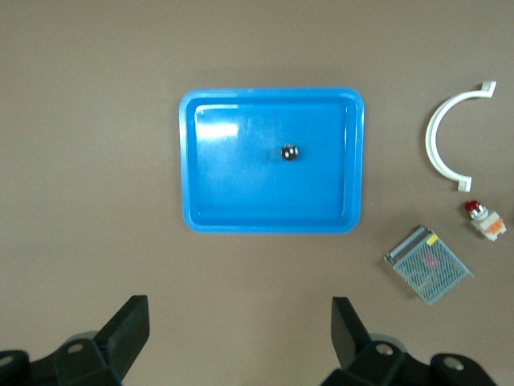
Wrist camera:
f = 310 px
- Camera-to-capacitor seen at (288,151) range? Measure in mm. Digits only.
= 547
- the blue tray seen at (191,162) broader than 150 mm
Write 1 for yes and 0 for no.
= 1
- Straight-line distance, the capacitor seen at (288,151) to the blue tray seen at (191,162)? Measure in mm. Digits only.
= 187
